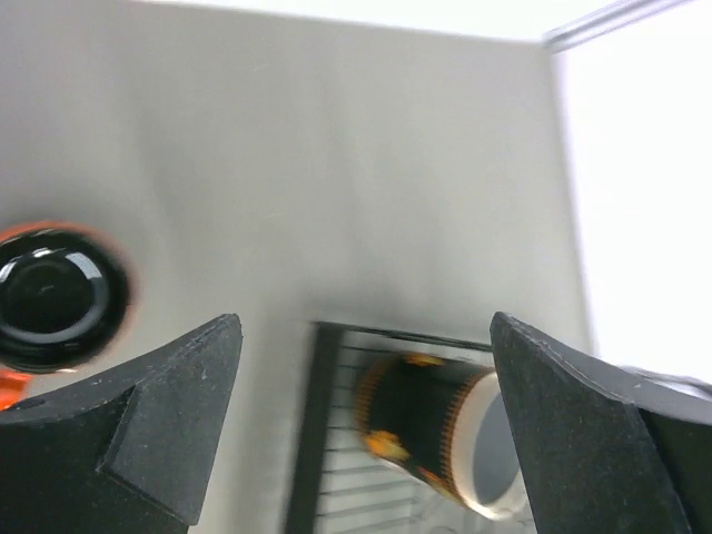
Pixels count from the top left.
> For alignment with the orange cup located at (50,306), is a rightward move of the end effector required? Answer yes or no.
no
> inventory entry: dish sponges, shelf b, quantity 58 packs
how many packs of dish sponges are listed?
58 packs
> Tell me the along-axis distance from the gripper's tips to the orange cup located at (50,306). Roughly is fine.
6 centimetres
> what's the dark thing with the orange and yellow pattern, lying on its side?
a mug
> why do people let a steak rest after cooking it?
resting helps the meat hold on to its juices when you cut it.
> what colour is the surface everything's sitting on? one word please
grey
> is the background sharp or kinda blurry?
it's blurry, while the gripper's jaws up close look much sharper.
